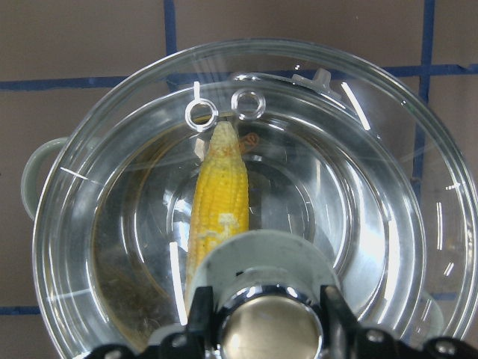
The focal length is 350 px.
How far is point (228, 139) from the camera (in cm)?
24.6
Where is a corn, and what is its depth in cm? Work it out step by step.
Pixel: (221, 194)
Endpoints: (193, 205), (248, 210)
Span in pixels = √((248 - 193)² + (210 - 205)²) = 55 px
True span ≈ 4.3 cm
Depth = focal length × true span / span in pixels = 350 × 4.3 / 55 = 27.4 cm
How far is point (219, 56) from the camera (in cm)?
17.3
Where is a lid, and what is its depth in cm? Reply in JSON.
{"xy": [374, 149], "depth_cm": 20.9}
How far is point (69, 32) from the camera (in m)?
0.32
